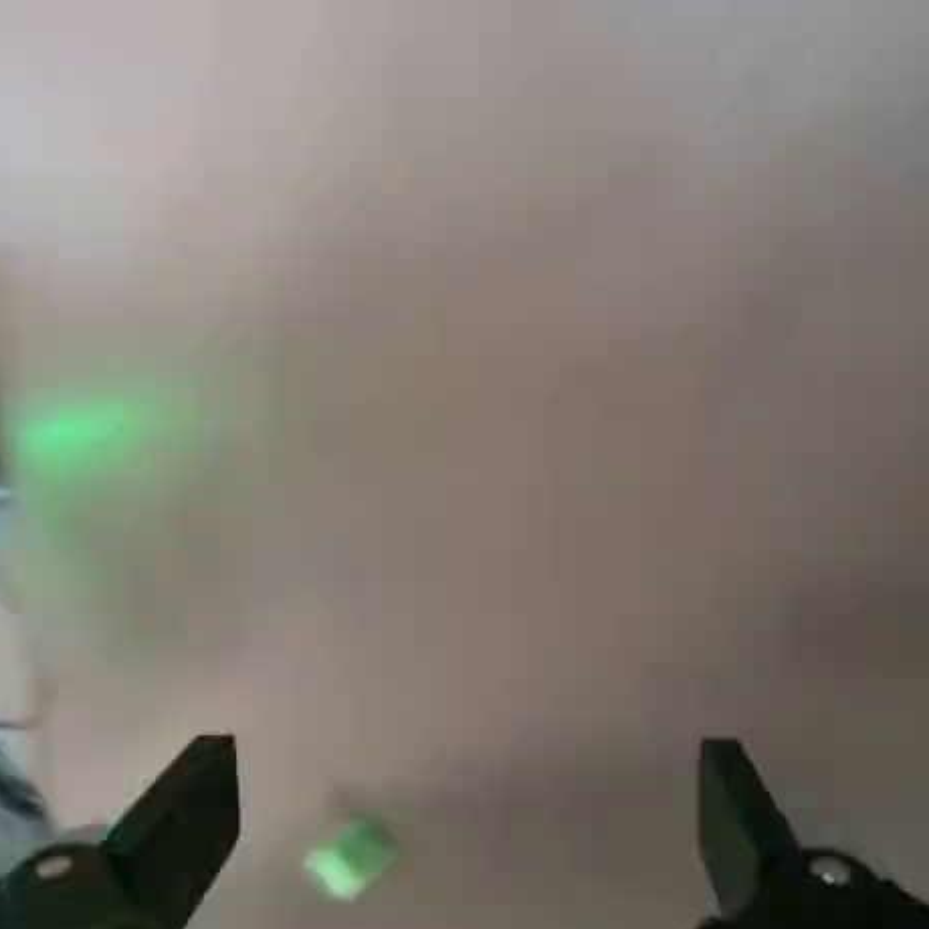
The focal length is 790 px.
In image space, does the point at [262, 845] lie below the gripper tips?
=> yes
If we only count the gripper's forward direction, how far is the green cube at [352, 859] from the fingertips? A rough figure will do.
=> 0.16 m
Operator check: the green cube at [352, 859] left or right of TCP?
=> left
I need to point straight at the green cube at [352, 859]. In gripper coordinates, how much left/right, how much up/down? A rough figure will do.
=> 0.06 m to the left, 0.12 m down
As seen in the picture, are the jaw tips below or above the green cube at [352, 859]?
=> above
